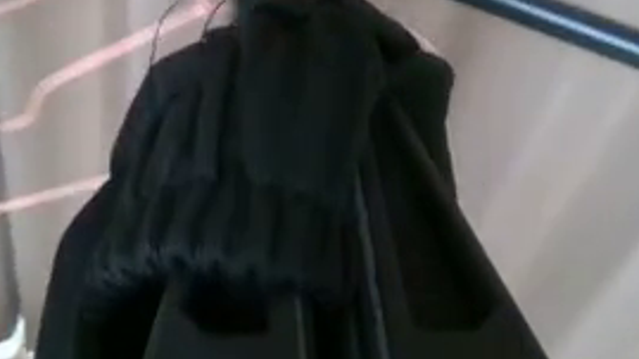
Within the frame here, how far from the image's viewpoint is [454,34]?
73.1 centimetres

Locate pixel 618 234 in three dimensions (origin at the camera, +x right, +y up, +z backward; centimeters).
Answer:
(30.5, -5.4, -83.1)

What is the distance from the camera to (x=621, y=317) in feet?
2.98

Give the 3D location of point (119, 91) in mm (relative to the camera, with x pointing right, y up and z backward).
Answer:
(-247, 109, -935)

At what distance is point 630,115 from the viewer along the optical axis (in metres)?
0.73

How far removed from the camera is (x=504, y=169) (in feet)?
2.69

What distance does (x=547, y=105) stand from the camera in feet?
2.46

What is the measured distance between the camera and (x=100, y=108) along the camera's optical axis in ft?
3.28

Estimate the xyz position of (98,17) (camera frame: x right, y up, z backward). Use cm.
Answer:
(-25.5, 18.7, -86.5)

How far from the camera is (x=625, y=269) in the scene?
2.813 feet

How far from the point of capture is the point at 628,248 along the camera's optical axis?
83.7 cm

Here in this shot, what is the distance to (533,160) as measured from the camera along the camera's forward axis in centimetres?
80.0
